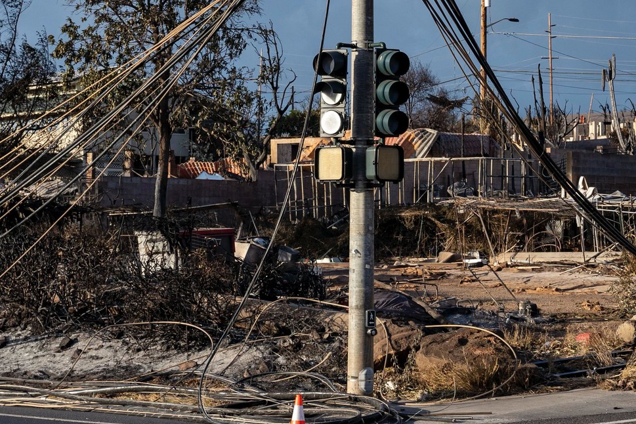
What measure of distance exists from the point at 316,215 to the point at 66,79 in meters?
11.9

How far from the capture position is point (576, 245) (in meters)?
38.9

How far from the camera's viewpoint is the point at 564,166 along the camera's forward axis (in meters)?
41.5

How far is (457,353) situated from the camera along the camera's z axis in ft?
49.7

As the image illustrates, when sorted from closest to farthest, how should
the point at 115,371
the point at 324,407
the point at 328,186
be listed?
1. the point at 324,407
2. the point at 115,371
3. the point at 328,186

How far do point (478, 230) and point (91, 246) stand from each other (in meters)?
22.5

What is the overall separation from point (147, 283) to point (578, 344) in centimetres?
635

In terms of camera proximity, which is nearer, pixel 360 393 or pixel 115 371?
pixel 360 393

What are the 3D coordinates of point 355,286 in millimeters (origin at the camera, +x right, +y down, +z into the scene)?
(425, 840, 13578)

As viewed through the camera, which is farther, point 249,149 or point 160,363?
point 249,149

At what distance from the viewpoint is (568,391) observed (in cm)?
1488

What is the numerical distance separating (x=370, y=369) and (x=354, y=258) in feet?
4.26

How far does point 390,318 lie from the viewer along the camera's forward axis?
667 inches

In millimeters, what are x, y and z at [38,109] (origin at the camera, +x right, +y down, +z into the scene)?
(-7229, -2639, 30660)

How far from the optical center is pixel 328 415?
13.1 metres

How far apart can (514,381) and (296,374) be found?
8.95 ft

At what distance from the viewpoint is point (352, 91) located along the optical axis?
44.1 ft

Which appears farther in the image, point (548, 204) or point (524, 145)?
point (548, 204)

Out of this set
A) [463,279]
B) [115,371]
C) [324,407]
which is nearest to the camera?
[324,407]

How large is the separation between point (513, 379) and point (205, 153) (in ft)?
140

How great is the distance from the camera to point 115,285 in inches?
713

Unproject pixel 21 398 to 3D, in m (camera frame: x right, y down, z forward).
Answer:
(-3.65, 2.29, 14.83)

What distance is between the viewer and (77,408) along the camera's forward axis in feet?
47.0
